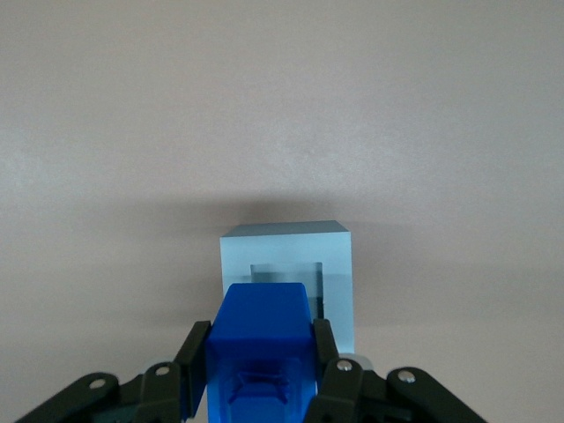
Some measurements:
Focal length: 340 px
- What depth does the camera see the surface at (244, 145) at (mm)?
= 307
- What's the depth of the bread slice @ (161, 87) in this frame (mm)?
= Not in this picture
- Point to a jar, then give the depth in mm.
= Can't see any jar
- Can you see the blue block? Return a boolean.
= True
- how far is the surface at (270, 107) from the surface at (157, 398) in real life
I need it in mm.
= 258
